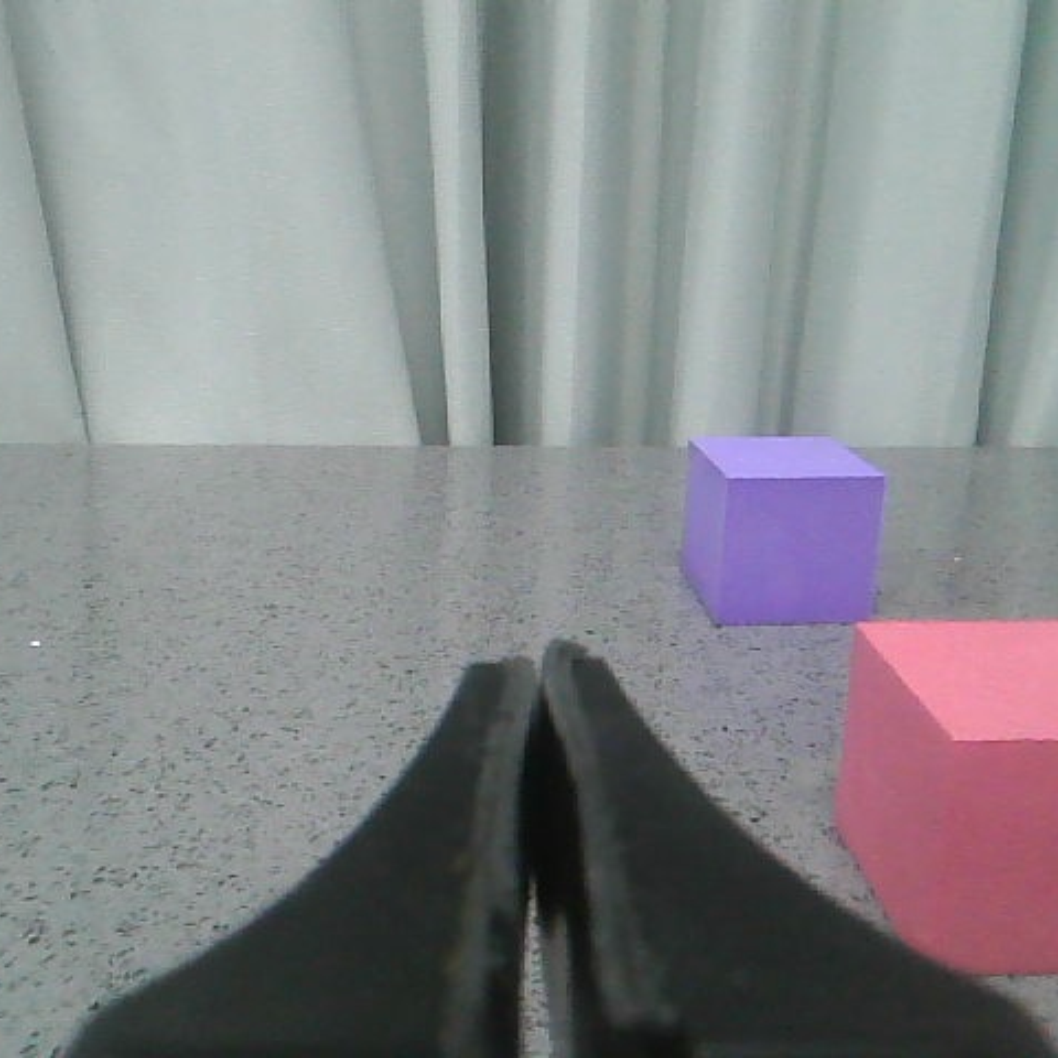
Input: If the robot turned its wrist camera as little as possible so that the pink-red cube at (1028, 790) just slipped out of view, would it turn right or left?
(A) left (B) right
Output: (A)
Input: If the purple cube at (785, 527) were put where the pink-red cube at (1028, 790) is and the pink-red cube at (1028, 790) where the purple cube at (785, 527) is, would the pink-red cube at (1028, 790) be moving away from the camera?
(A) no (B) yes
Output: (B)
